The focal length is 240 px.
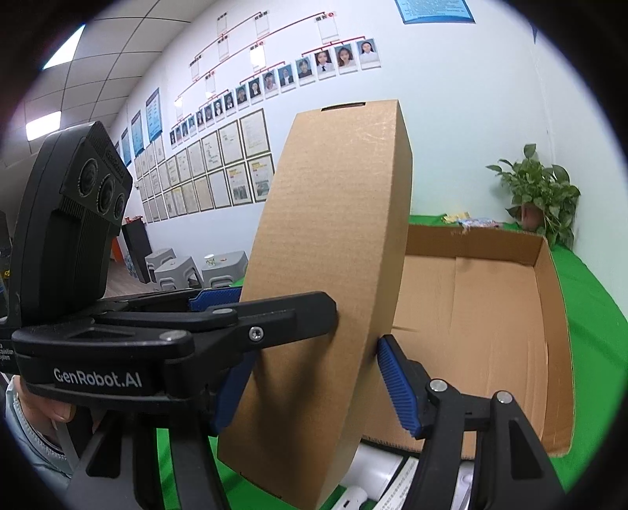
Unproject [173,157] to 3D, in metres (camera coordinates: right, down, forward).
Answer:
(-1.430, -1.111, 1.907)

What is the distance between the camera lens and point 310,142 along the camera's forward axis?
4.93 inches

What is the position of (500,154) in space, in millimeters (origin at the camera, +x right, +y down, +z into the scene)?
(842, -523, 760)

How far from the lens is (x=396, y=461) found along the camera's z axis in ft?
0.519

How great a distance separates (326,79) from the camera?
1.002 metres

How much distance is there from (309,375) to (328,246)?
0.057 metres

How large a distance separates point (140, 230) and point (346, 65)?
10.781 ft

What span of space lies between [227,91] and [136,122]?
1998mm

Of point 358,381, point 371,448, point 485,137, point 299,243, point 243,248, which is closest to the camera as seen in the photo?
point 358,381

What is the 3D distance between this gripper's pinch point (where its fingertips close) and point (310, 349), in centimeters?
3.0

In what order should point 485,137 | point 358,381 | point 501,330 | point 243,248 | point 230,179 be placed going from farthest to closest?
point 243,248
point 230,179
point 485,137
point 501,330
point 358,381

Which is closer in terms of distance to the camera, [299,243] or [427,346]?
[299,243]

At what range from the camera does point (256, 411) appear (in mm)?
101

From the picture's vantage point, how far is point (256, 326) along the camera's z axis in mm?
73

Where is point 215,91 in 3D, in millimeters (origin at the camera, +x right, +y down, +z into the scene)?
(-777, -1365, 1346)

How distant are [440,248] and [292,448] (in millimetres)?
409

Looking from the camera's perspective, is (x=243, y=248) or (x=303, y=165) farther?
(x=243, y=248)

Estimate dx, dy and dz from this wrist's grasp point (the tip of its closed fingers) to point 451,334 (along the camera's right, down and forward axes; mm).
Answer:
(191, 58, 164)

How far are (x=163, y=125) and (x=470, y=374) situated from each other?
2.872 meters

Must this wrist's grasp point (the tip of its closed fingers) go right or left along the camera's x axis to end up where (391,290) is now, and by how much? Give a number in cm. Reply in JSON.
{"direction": "right", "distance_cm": 3.6}

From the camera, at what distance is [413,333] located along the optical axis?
0.318m

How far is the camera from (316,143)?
12.3cm

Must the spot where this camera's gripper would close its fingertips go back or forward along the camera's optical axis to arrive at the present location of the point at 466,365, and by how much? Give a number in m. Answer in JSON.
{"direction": "forward", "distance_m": 0.122}

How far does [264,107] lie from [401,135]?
1531 millimetres

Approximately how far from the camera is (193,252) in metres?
2.339

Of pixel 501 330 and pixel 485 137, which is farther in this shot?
pixel 485 137

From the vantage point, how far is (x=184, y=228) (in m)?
2.262
